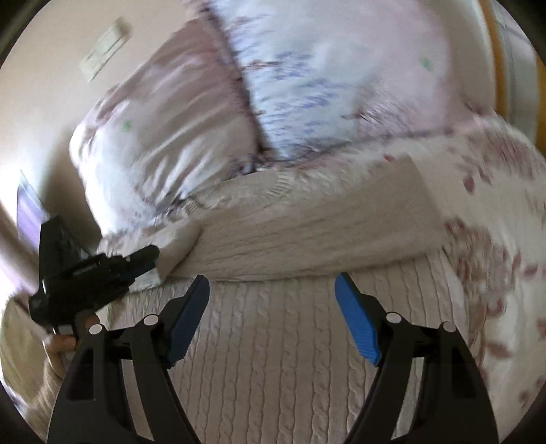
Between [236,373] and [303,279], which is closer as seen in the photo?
[236,373]

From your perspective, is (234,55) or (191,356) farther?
(234,55)

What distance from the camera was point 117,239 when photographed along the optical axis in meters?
0.467

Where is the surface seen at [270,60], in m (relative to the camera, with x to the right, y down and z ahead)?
(-0.004, -0.244, 0.251)

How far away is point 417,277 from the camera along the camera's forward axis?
0.146 meters

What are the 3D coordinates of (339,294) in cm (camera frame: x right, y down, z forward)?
(3.6, 3.9, 10.4)

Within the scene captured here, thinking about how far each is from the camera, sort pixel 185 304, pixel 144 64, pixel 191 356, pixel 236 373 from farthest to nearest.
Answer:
pixel 144 64
pixel 191 356
pixel 236 373
pixel 185 304

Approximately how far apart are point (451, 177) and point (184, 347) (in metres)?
0.328

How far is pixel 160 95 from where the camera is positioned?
0.270m

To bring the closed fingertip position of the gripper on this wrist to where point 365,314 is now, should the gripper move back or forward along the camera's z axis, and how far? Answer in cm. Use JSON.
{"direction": "back", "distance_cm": 5.5}

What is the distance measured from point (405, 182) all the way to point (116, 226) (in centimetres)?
60.1

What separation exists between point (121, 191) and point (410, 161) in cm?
50.6

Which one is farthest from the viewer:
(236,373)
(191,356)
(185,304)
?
(191,356)

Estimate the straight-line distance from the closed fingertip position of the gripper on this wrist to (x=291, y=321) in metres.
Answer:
0.067

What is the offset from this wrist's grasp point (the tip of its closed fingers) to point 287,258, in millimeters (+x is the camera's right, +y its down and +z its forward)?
(15, 2, 90)

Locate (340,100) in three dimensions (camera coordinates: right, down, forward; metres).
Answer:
(0.100, -0.179, 0.263)

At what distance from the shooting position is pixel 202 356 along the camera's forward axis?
0.171 m

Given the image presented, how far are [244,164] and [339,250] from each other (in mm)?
224

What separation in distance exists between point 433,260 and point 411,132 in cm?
24.4

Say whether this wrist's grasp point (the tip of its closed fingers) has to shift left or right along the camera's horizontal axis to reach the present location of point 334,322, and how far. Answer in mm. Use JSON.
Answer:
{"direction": "right", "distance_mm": 50}

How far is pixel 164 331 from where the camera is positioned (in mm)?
66

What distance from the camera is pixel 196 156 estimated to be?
325 millimetres

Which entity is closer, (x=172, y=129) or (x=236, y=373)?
(x=236, y=373)

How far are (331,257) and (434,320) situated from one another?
4.59 inches

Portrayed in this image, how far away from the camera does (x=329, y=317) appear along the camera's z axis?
0.523ft

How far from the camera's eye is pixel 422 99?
0.729 ft

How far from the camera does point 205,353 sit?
173 mm
